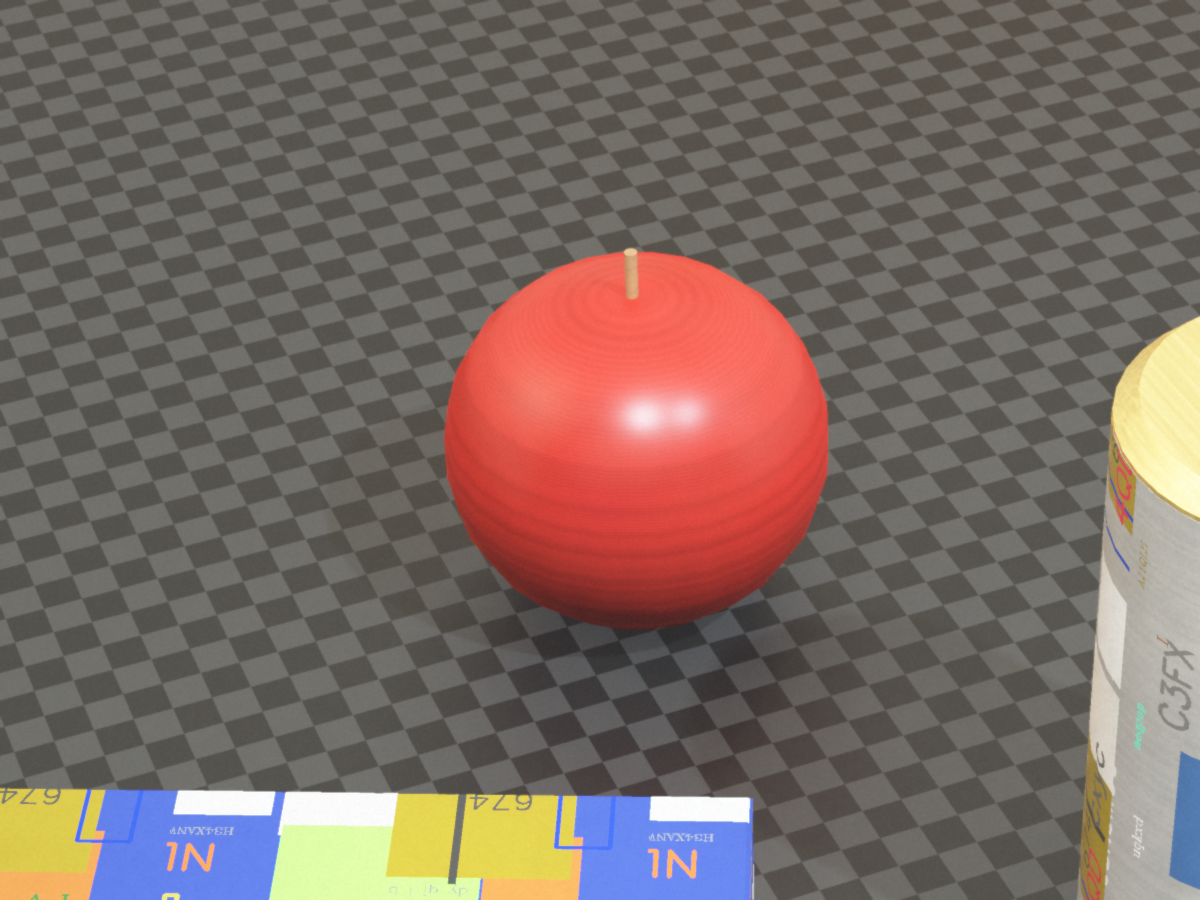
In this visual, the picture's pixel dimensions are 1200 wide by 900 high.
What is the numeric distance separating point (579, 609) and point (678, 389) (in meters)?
0.051

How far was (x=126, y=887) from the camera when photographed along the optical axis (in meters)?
0.516

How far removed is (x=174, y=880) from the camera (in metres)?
0.517

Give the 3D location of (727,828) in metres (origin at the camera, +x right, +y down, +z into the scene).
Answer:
(0.019, 0.056, 0.522)

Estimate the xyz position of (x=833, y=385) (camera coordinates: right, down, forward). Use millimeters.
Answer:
(52, -14, 773)

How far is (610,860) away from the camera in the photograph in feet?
1.697

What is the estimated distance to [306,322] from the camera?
0.798 m

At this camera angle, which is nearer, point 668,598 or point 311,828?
point 311,828

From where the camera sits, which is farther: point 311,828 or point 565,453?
point 565,453

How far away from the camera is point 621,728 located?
2.250 ft

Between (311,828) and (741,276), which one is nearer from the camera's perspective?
(311,828)

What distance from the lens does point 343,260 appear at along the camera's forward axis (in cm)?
81.8

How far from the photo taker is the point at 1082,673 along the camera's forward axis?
69.4 centimetres

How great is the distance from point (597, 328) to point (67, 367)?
16.5 centimetres

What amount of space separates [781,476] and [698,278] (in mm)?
43

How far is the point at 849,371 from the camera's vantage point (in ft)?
2.548

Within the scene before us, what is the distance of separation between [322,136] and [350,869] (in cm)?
37.2

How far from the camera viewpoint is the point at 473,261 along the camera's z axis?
81.6 cm

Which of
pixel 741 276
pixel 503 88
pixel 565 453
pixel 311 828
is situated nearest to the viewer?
pixel 311 828

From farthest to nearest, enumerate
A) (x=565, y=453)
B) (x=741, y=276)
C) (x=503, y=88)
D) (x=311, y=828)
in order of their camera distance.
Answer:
(x=503, y=88) → (x=741, y=276) → (x=565, y=453) → (x=311, y=828)

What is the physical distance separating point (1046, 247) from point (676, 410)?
17.8cm

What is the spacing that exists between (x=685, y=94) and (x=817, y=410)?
0.662ft

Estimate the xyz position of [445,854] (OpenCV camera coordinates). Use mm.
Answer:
(-23, 60, 519)
